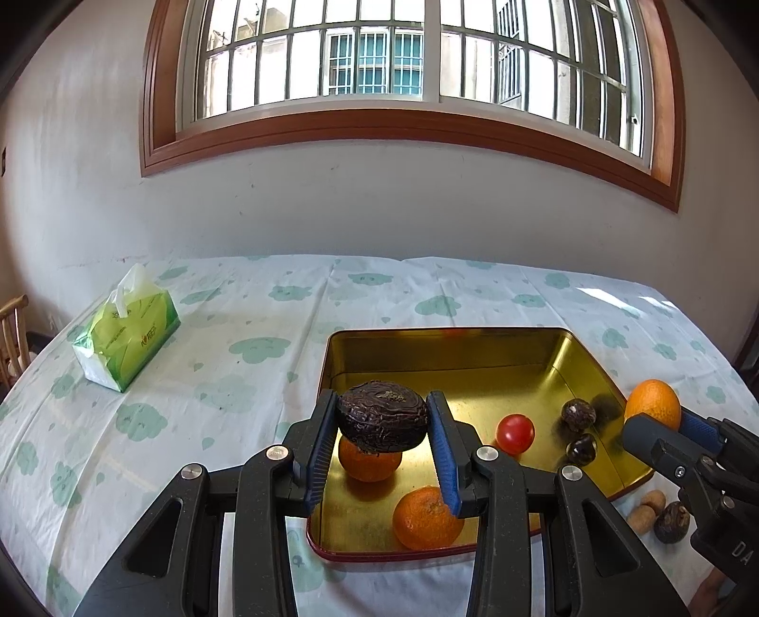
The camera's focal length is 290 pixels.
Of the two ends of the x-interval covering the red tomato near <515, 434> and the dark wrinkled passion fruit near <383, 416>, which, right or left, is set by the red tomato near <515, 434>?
Right.
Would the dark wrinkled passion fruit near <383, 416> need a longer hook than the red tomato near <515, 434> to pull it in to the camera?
No.
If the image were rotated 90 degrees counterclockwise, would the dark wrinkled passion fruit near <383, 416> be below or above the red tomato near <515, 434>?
Below.
